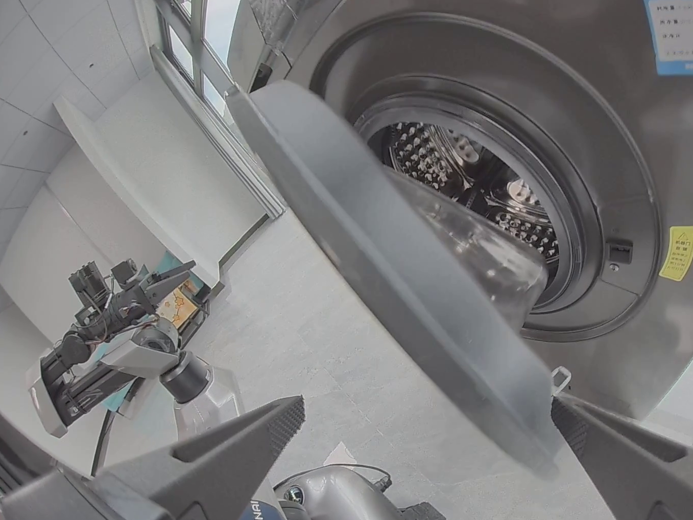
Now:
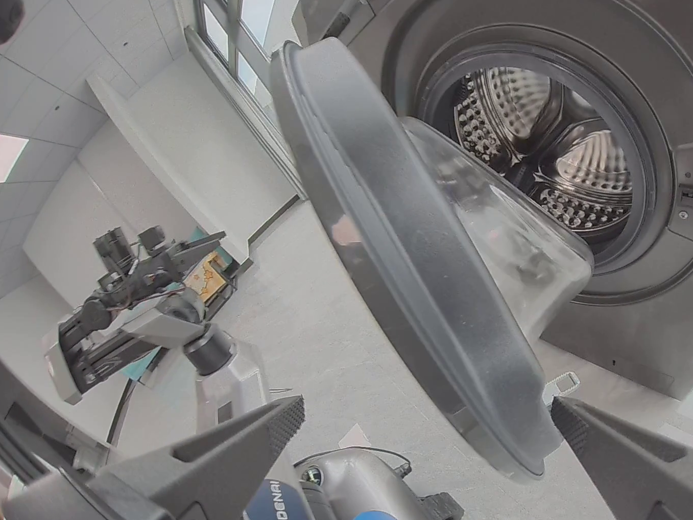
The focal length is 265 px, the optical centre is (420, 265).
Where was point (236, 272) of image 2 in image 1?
[208, 296]
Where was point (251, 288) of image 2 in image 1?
[223, 313]
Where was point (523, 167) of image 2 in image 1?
[474, 192]
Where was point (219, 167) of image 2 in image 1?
[187, 189]
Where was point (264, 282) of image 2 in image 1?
[236, 306]
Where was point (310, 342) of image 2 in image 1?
[281, 370]
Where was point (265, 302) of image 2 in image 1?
[237, 329]
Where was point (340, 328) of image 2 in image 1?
[309, 354]
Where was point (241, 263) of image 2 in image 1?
[212, 287]
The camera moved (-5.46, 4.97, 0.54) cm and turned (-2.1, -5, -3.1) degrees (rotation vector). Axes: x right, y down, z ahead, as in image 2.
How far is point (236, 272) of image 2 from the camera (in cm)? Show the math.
Match in image 1: (208, 296)
Lens distortion: too large to triangulate
Depth by eye ≈ 247.8 cm
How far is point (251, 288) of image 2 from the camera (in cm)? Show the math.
Match in image 1: (223, 313)
Lens distortion: too large to triangulate
Depth by eye ≈ 206.6 cm
